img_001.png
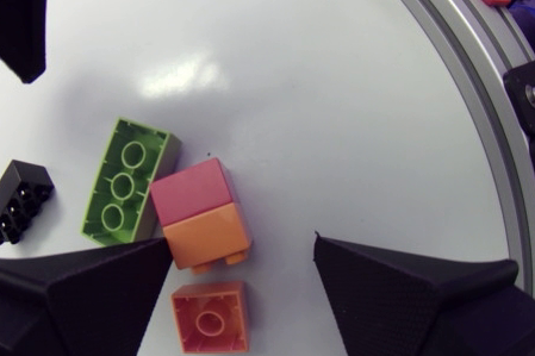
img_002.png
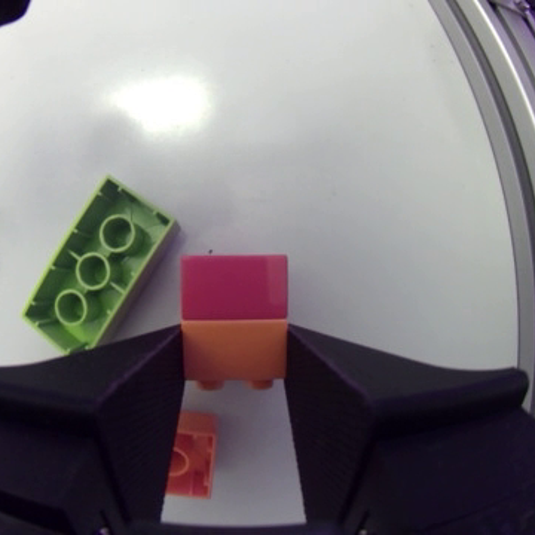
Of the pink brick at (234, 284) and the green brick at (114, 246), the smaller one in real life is the pink brick.
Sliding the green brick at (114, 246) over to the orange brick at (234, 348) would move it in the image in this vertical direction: down.
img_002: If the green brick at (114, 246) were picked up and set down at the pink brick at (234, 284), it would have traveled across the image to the right.
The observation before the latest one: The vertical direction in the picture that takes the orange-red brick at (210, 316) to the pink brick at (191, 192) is up.
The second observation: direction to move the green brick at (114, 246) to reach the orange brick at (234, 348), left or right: right
